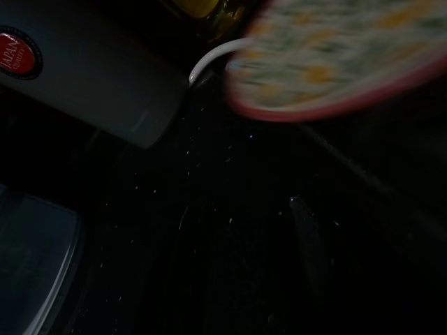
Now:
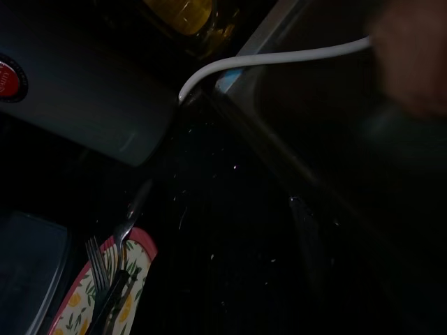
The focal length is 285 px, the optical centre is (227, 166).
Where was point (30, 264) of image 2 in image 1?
[41, 246]
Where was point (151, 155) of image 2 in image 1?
[161, 136]
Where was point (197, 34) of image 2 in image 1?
[207, 17]
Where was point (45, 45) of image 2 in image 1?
[60, 22]
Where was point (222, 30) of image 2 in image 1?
[232, 12]
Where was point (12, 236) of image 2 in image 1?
[23, 219]
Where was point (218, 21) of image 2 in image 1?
[229, 4]
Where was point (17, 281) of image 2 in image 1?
[29, 262]
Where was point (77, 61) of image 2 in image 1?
[90, 39]
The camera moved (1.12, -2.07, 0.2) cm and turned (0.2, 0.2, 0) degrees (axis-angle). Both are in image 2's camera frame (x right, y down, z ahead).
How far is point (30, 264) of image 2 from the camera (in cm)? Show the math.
In image 1: (41, 246)
Lens distortion: small
Corrected for the turn = (41, 246) rotated by (-0.2, -0.2, 0) degrees = (39, 247)
Parallax in y = 247 − 264 = -17 px
Pixels from centre = 247 − 166 = 81 px
Depth = (focal length × move down − pixels from centre × move ahead) / parallax = (285 × (-2.07) − 81 × 0.2) / (-17) = (-589.95 − 16.2) / (-17) = -606.15 / (-17) = 35.7 cm
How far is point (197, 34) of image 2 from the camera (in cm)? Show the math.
In image 1: (207, 17)
Lens distortion: small
Corrected for the turn = (207, 17) rotated by (-0.2, -0.2, 0) degrees = (206, 18)
Parallax in y = 18 − 34 = -16 px
Pixels from centre = 18 − 166 = -148 px
Depth = (focal length × move down − pixels from centre × move ahead) / parallax = (285 × (-2.07) − (-148) × 0.2) / (-16) = (-589.95 − (-29.6)) / (-16) = -560.35 / (-16) = 35.0 cm
